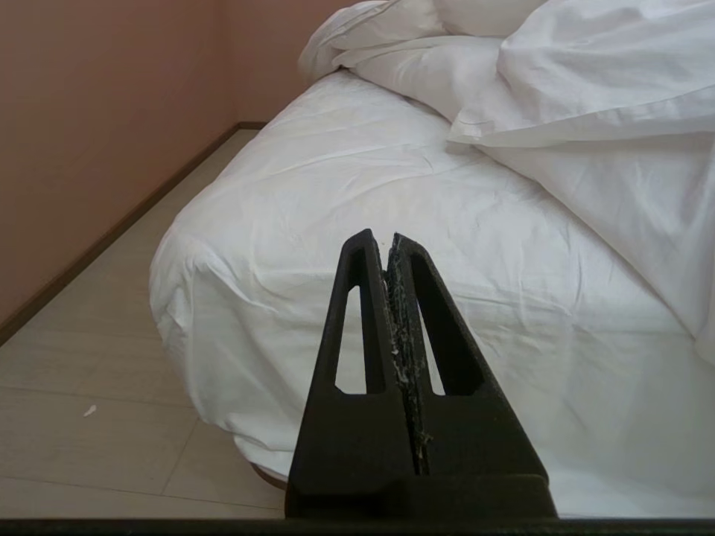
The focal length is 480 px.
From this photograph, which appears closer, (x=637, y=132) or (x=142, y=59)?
(x=637, y=132)

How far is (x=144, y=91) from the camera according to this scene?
170.0 cm

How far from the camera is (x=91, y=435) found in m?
0.93

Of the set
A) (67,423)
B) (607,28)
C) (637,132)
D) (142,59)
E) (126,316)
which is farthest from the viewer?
(142,59)

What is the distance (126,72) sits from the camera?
1583 mm

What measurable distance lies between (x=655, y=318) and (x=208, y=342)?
41.2cm

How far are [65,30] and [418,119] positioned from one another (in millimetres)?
1134

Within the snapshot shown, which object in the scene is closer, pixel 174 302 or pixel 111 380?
pixel 174 302

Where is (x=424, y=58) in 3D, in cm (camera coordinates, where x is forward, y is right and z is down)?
(79.9, 11.1, -34.9)

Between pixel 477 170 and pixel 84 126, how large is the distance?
1.30 m

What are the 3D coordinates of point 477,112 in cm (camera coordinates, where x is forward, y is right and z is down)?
(57.5, 14.3, -18.7)

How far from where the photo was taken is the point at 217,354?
1.630ft

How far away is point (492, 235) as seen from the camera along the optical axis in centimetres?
44.8

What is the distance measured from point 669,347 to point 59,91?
149.2cm

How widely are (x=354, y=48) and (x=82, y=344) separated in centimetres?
92.8

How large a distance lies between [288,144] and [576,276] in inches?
16.17

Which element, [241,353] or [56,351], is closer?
[241,353]

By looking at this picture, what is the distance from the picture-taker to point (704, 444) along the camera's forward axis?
1.456 ft

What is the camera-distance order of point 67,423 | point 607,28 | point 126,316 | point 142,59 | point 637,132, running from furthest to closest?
point 142,59
point 126,316
point 67,423
point 607,28
point 637,132

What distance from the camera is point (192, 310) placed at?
18.64 inches

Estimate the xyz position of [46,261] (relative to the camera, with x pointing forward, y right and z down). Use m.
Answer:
(1.278, -0.841, -0.017)

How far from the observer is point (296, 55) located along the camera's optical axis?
242.0cm

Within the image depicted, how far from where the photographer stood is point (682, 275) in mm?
381
